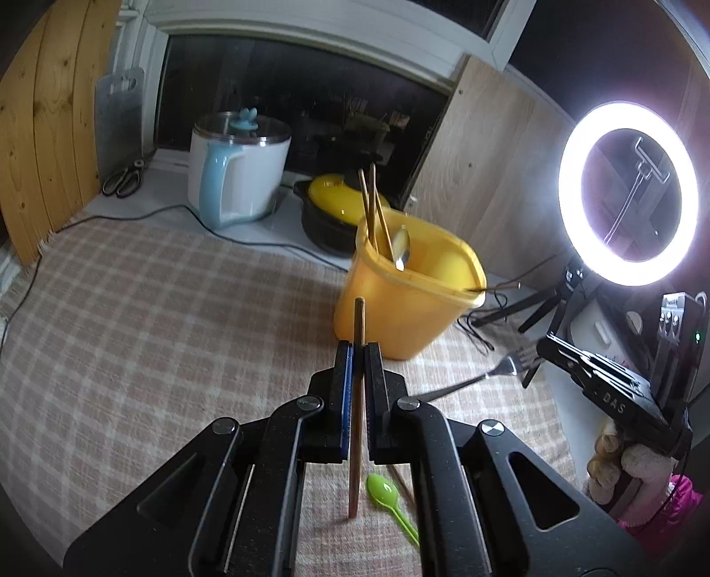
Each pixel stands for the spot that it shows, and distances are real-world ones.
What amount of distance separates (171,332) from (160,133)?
0.52m

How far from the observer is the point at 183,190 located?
427mm

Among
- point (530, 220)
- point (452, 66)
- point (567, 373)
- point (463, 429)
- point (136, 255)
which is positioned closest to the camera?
point (463, 429)

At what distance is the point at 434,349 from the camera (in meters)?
0.37

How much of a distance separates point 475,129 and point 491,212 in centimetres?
18.3

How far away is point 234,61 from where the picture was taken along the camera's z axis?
1.227 feet

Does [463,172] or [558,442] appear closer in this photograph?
[558,442]

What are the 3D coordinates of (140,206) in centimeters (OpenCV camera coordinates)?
(-38.0, -13.2, 35.9)

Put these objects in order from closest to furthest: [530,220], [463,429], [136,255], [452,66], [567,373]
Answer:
[463,429] < [136,255] < [452,66] < [567,373] < [530,220]

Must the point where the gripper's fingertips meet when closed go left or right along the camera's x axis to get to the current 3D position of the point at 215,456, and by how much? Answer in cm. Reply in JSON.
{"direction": "left", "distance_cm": 3.6}

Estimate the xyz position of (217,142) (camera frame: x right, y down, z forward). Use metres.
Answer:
(-0.189, -0.188, 0.302)

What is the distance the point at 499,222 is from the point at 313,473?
573 mm

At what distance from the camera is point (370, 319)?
28.0 centimetres

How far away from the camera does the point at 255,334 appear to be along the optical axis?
0.954ft

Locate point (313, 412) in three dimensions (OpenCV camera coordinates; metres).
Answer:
(-0.013, 0.039, 0.075)

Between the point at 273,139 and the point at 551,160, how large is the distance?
0.56 metres

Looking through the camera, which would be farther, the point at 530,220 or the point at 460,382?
the point at 530,220

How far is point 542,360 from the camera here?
19.0 cm

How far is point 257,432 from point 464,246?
309mm

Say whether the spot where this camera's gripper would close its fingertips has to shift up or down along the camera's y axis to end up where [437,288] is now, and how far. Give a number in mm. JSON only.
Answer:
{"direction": "up", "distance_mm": 28}

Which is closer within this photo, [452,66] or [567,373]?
[452,66]

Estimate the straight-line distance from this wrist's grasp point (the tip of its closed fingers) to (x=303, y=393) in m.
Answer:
0.17

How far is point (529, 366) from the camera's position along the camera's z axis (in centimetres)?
20.1

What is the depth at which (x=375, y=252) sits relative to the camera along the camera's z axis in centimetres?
23.5

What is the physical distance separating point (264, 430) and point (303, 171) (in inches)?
23.06

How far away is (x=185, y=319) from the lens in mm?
264

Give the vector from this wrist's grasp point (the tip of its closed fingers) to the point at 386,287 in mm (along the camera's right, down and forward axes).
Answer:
(27, -29, 113)
